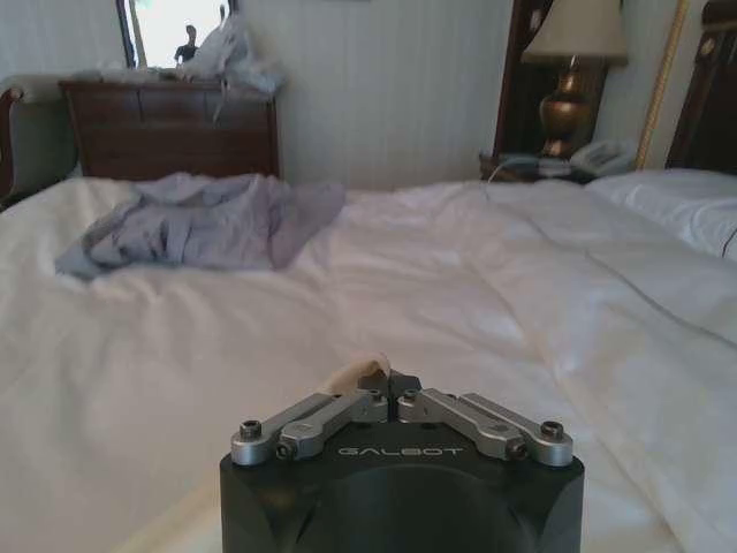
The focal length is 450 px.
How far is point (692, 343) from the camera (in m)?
0.517
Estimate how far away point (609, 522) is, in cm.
37.0
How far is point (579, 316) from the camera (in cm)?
59.6
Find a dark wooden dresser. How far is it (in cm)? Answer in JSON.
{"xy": [146, 131], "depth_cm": 257.9}
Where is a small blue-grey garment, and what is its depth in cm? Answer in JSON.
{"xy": [249, 221], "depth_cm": 89.9}
